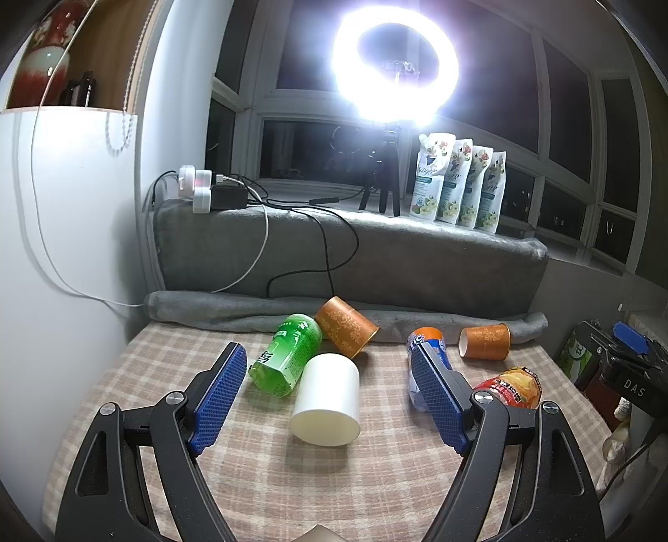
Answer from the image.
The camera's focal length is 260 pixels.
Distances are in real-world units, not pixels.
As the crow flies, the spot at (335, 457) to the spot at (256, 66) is 131.8 cm.
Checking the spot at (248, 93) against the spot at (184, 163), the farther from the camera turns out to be the spot at (248, 93).
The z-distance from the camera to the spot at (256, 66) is 81.9 cm.
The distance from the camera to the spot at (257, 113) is 95.1 cm.
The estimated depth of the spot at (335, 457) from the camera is 23.1 cm.
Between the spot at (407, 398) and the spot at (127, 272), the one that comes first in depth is the spot at (407, 398).
